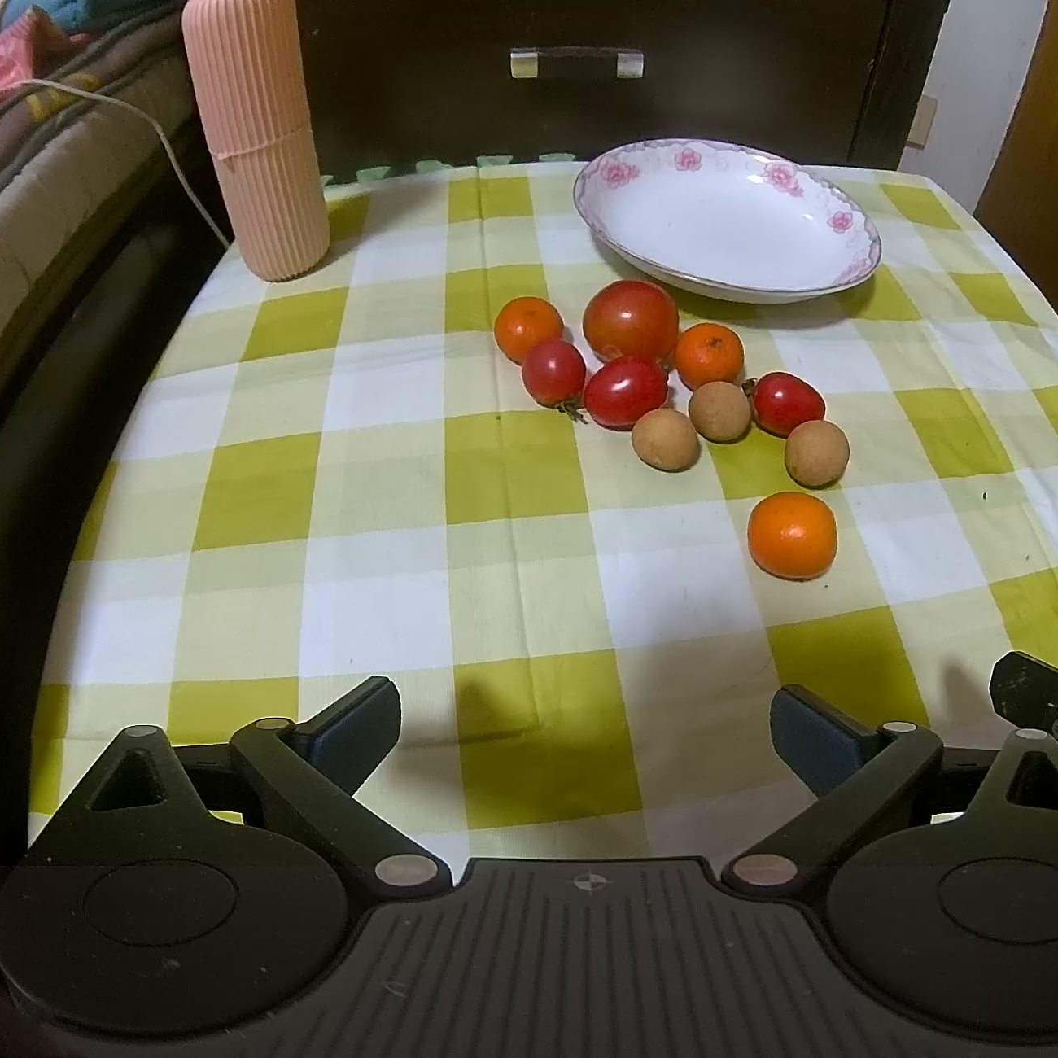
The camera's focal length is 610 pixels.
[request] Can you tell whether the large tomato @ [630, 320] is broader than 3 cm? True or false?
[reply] True.
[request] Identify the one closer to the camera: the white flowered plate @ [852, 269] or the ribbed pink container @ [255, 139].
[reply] Pretty sure it's the ribbed pink container.
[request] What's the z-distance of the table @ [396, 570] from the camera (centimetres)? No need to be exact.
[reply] It's about 22 cm away.
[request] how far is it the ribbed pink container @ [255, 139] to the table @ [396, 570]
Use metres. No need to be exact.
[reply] Straight line: 0.23 m.
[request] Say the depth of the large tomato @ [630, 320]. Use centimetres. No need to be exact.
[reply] The depth is 25 cm.
